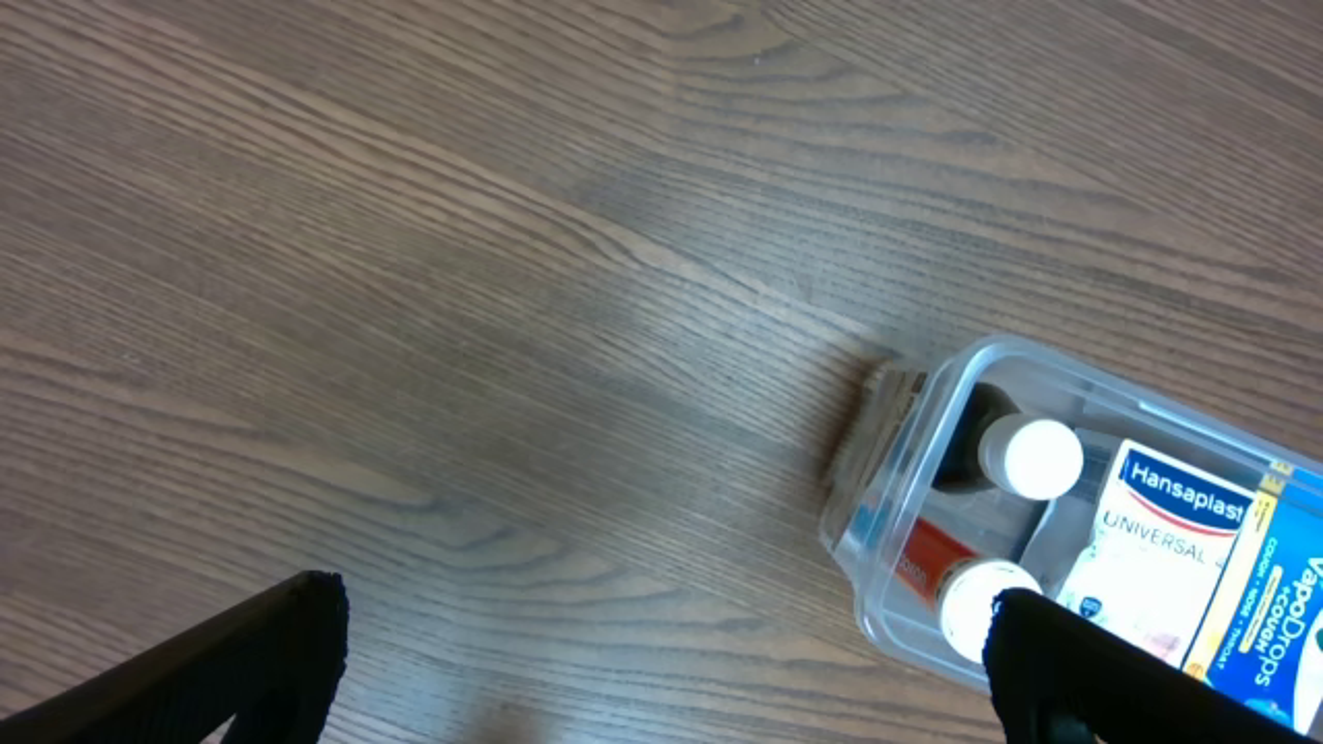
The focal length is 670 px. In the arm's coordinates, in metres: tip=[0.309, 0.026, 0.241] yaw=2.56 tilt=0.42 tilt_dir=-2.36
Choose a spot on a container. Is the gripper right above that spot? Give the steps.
Container: pixel (1013, 528)
Going straight down, the gripper lands at: (617, 415)
Offset right in the image ≈ 0.216 m
Offset up in the image ≈ -0.061 m
Image right, in the arm's axes = (cos(yaw), sin(yaw)) = (cos(2.56), sin(2.56)) = (-0.836, 0.549)
Image up, in the arm's axes = (-sin(yaw), cos(yaw)) = (-0.549, -0.836)
Move = offset right · image right + offset up · image up = 0.216 · (-0.836, 0.549) + (-0.061) · (-0.549, -0.836) = (-0.147, 0.170) m
New position = tip + move = (0.309, 0.026) + (-0.147, 0.170) = (0.162, 0.196) m
Distance to move = √((-0.147)² + 0.170²) = 0.225 m
Lined up (within 0.02 m)? 0.225 ≥ 0.02, so no
